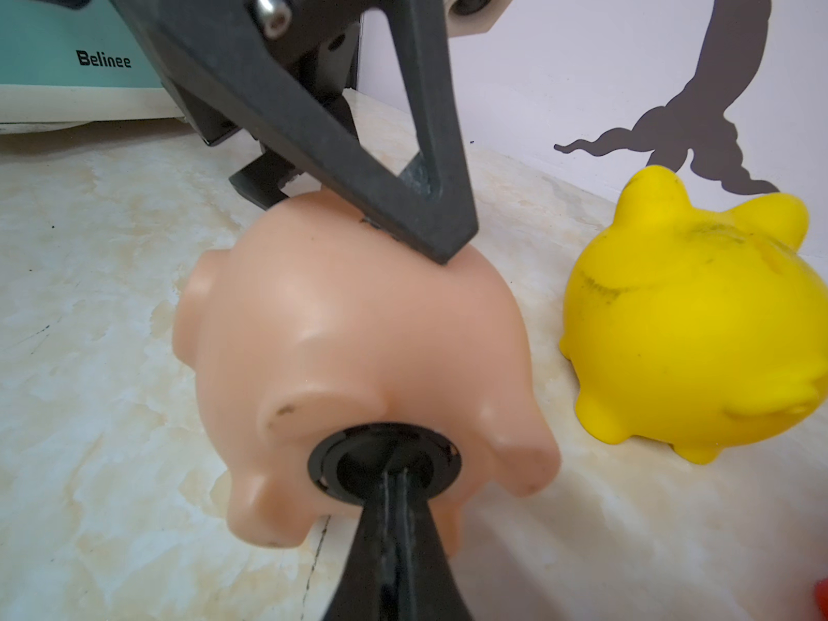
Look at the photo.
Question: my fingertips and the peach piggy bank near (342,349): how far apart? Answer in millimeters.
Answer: The fingertips are 45 mm from the peach piggy bank near (342,349).

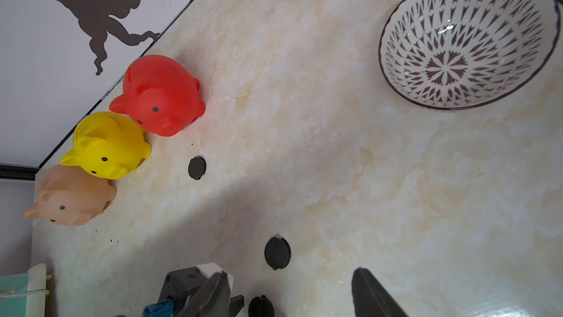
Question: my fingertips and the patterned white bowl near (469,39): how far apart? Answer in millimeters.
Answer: The fingertips are 256 mm from the patterned white bowl near (469,39).

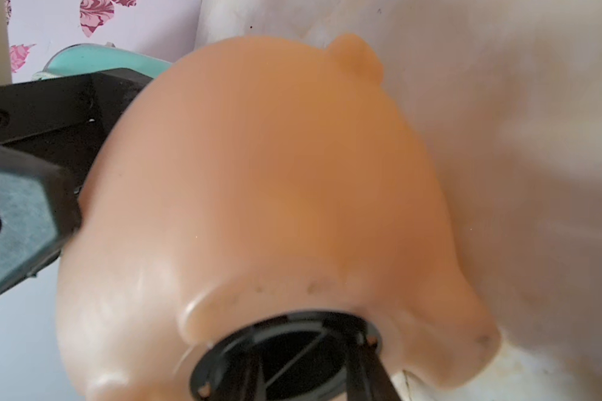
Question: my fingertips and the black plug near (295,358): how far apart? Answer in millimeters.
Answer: The fingertips are 9 mm from the black plug near (295,358).

